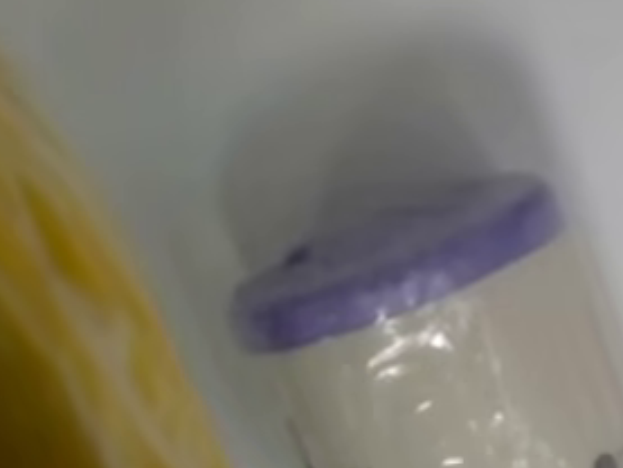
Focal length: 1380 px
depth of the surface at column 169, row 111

29.2 cm

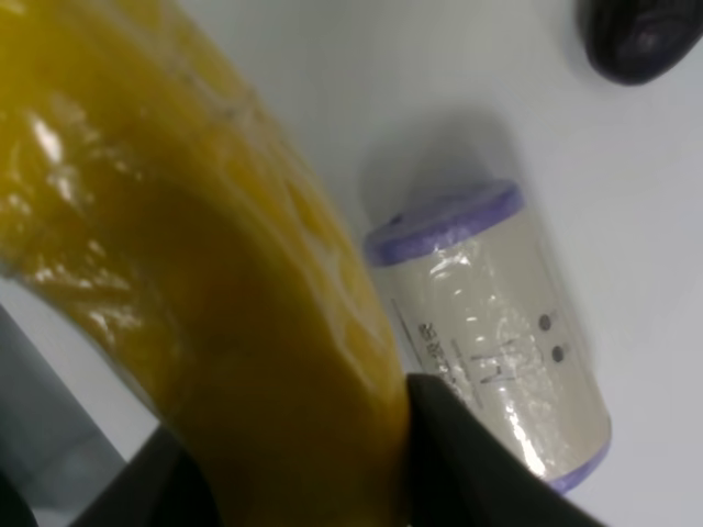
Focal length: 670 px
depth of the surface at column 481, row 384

24.6 cm

